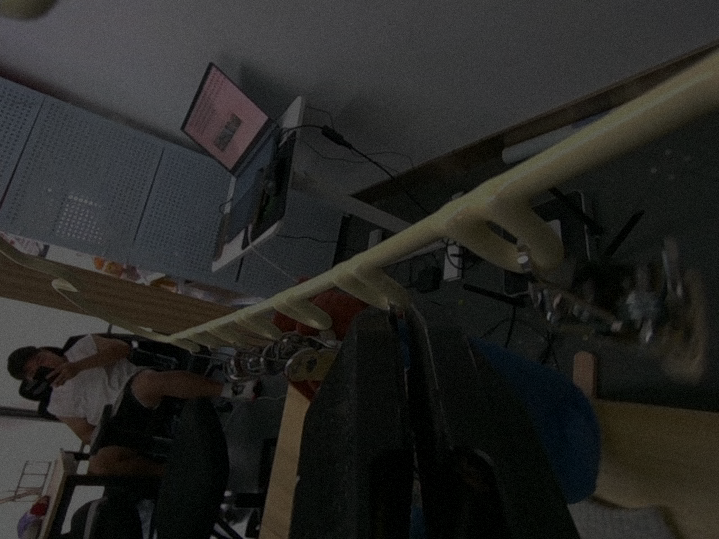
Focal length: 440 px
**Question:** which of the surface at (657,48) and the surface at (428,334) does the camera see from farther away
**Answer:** The surface at (657,48).

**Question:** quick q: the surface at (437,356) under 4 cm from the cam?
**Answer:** No.

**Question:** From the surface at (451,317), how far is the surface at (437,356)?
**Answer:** 1.3 cm.

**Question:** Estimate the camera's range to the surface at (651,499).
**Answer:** 25.5 cm.

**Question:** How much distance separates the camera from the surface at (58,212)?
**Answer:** 145.2 cm.

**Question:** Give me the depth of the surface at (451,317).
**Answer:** 8.4 cm.

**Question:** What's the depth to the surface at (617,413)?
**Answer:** 28.2 cm.

